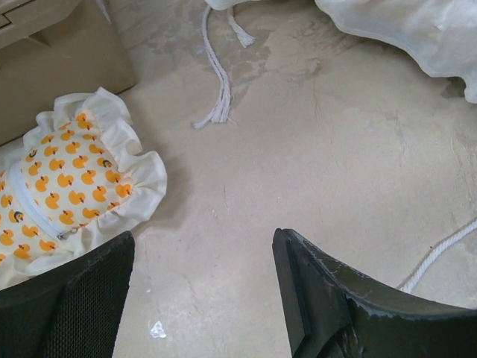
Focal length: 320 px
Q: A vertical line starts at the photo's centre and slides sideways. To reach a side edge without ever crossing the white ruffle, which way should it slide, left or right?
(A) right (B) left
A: (A)
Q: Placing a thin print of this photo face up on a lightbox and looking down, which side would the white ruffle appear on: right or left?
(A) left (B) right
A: (A)
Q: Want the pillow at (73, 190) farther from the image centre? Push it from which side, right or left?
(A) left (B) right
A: (B)
